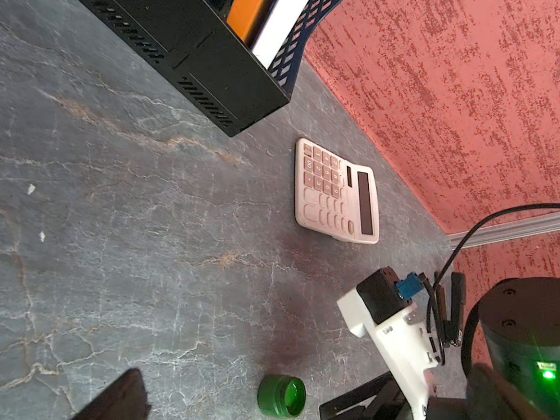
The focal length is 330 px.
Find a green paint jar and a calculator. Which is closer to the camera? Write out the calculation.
Green paint jar: at (282, 389), depth ≈ 28.8 cm
Calculator: at (333, 183), depth ≈ 45.5 cm
Comparison: 28.8 < 45.5
Closer: green paint jar
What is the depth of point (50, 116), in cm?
22.4
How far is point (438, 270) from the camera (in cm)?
78.2
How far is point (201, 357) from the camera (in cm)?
26.6
